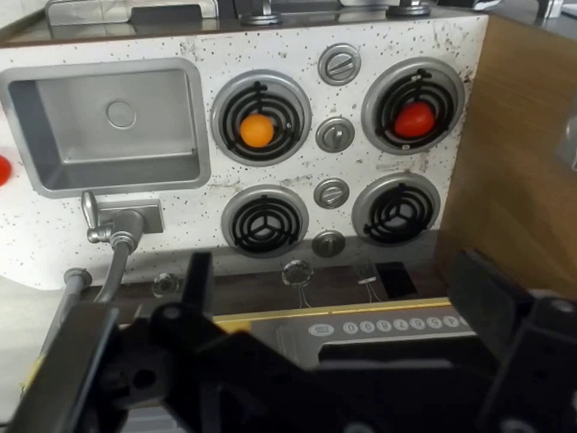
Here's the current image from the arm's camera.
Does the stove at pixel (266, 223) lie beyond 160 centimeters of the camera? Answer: No.
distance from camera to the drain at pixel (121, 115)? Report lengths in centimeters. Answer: 63.1 centimeters.
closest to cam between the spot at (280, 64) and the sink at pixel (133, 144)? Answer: The spot at (280, 64).
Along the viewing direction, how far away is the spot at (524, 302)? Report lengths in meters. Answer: 0.130 meters.
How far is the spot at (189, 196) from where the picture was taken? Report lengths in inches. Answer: 25.0 inches.
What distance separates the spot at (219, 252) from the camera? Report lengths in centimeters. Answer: 69.4 centimeters.
